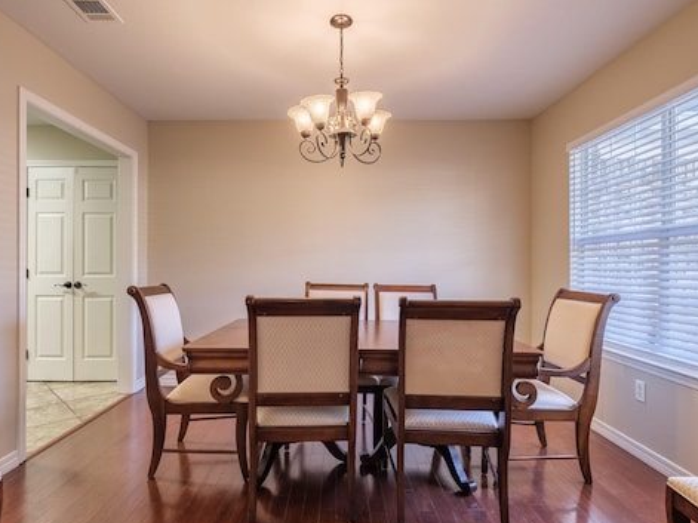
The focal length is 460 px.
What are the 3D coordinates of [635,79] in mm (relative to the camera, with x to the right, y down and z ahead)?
(1678, -1072, 2750)

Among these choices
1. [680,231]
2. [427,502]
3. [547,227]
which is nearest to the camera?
[427,502]

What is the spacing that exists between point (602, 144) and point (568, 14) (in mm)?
1043

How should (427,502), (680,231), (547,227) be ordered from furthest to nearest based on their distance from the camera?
1. (547,227)
2. (680,231)
3. (427,502)

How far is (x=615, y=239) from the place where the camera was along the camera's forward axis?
2.99 metres

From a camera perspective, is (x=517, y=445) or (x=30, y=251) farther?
(x=30, y=251)

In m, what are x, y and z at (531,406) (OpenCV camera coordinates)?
(0.86, 0.69, 2.18)

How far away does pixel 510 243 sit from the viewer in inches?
161

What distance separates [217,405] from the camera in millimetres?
2161

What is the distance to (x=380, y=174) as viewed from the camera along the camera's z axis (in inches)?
161

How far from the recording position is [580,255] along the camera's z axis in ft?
11.2

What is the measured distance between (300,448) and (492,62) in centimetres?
269

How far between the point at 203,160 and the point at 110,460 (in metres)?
2.57

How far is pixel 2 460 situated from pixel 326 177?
2976 mm

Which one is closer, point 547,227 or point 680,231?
point 680,231

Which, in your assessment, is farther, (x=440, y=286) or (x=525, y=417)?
(x=440, y=286)

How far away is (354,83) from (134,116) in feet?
6.40

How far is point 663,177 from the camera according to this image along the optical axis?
8.48 ft

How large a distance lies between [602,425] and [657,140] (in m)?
1.79

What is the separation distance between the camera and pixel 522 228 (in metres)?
4.10

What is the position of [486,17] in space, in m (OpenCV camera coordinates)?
(0.72, -1.28, 2.43)

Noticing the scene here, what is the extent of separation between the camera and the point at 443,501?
2094mm

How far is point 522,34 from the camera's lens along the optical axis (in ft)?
8.60
